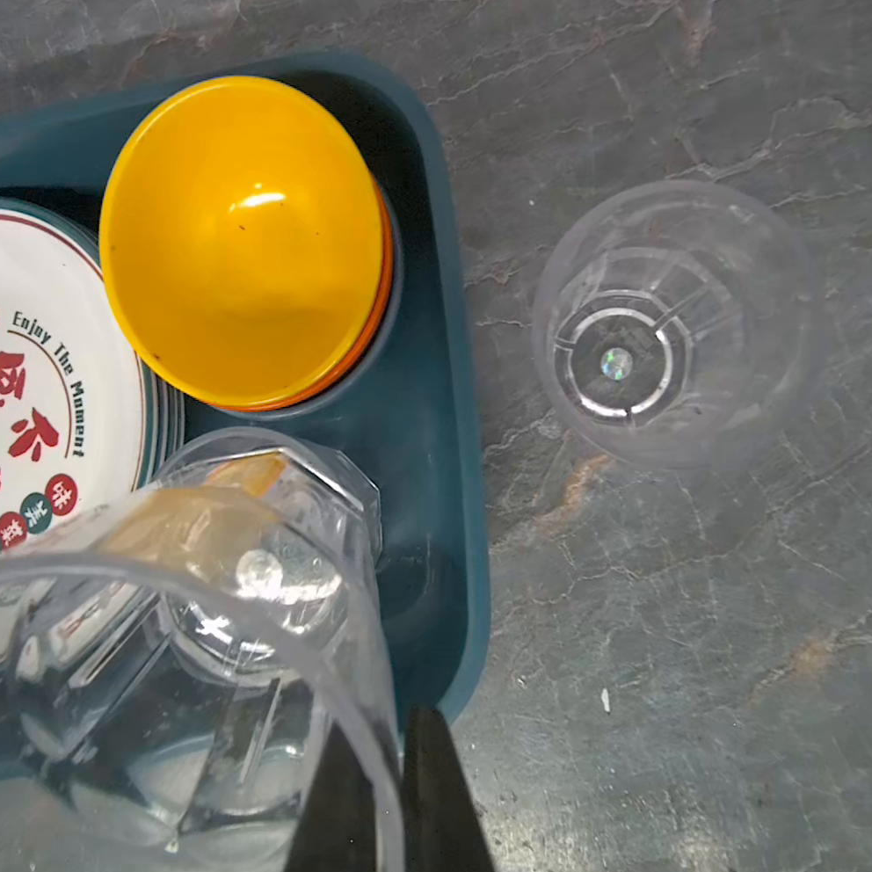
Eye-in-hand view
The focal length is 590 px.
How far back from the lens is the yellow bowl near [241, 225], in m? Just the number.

0.248

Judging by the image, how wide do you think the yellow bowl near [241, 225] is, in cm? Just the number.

11.1

